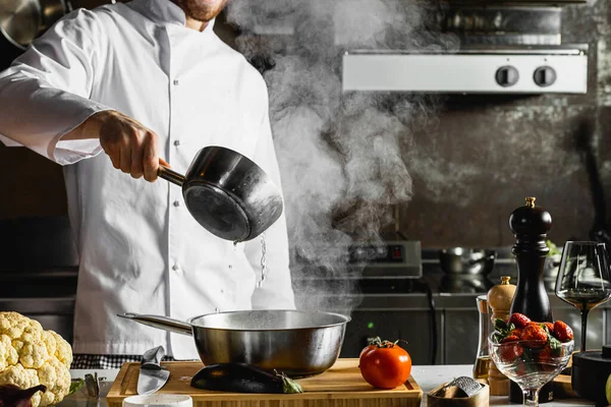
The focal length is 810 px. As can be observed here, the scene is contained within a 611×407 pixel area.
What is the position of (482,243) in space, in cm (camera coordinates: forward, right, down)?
(353, 77, 18)

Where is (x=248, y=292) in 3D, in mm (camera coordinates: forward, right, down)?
(2227, -155, 245)

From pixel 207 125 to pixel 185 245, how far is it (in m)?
0.33

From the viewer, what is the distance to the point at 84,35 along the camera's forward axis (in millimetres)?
2008

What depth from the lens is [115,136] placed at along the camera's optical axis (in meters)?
1.46

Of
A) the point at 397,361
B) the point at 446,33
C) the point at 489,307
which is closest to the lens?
the point at 397,361

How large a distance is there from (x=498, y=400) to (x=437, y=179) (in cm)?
210

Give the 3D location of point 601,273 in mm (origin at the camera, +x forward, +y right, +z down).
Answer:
(1543, 564, 133)

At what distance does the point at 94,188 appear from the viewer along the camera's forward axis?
6.68 ft

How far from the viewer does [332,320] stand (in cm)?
147

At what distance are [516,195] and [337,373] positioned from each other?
7.50ft

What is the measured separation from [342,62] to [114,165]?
1.74 meters

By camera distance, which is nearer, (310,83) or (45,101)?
(45,101)

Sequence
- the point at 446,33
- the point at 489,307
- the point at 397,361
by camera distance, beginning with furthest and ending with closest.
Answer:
the point at 446,33
the point at 489,307
the point at 397,361

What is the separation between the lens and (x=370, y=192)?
11.2 feet

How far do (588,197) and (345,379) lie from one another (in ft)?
8.05

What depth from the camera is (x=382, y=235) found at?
3439mm

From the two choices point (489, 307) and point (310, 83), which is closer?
point (489, 307)

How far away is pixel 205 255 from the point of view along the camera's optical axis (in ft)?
6.84

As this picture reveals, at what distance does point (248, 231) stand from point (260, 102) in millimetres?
959

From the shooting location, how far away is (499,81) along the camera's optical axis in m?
3.00

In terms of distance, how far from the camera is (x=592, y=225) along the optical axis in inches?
139
